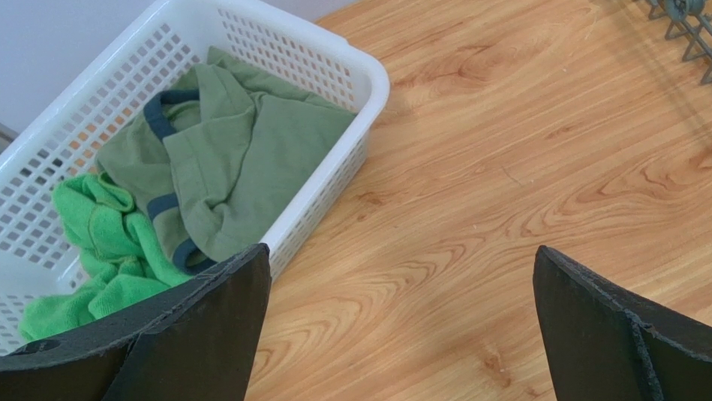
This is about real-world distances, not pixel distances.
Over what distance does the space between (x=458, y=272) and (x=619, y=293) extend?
30.6 cm

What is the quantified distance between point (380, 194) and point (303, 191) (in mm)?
118

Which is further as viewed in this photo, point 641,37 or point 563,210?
point 641,37

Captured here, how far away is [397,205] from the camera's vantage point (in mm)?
441

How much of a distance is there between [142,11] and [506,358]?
463 millimetres

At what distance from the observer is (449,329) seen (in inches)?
15.19

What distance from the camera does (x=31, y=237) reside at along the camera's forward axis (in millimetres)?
471

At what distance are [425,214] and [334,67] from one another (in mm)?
148

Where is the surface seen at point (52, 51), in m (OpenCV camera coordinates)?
(-0.292, -0.144, 0.499)

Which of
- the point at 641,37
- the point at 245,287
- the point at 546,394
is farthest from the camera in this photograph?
the point at 641,37

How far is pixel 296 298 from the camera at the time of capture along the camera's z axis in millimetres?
431

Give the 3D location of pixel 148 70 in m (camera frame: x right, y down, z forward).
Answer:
(-0.198, -0.124, 0.487)

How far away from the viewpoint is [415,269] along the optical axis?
0.41 metres

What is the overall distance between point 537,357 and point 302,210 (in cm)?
20.9

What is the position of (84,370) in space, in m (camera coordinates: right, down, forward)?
(-0.035, 0.022, 0.066)

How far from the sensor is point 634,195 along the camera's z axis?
0.39m

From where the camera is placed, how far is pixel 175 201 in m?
0.43

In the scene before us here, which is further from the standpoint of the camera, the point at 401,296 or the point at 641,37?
the point at 641,37

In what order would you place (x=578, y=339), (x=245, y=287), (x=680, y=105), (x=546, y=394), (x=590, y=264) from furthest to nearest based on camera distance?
(x=680, y=105)
(x=590, y=264)
(x=546, y=394)
(x=245, y=287)
(x=578, y=339)

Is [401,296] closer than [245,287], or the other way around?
[245,287]

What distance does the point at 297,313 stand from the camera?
0.43 meters

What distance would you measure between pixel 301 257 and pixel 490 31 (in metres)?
0.30

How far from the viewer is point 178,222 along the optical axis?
425 mm
